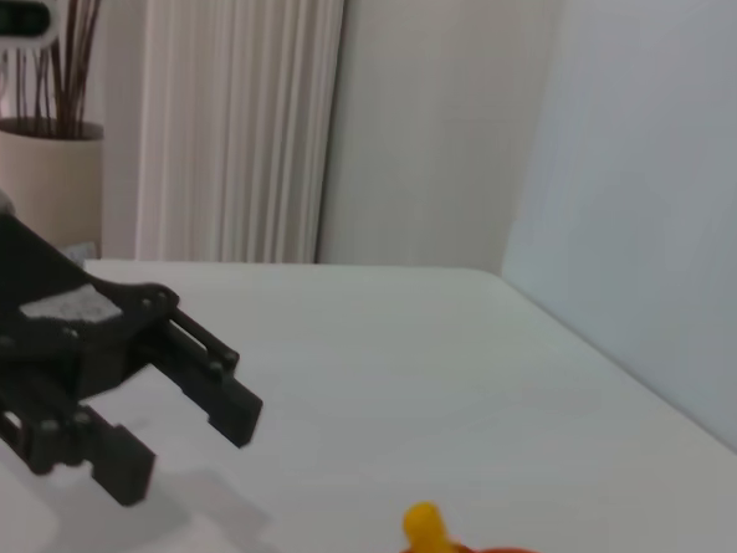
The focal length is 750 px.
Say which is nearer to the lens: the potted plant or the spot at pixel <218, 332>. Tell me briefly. The spot at pixel <218, 332>.
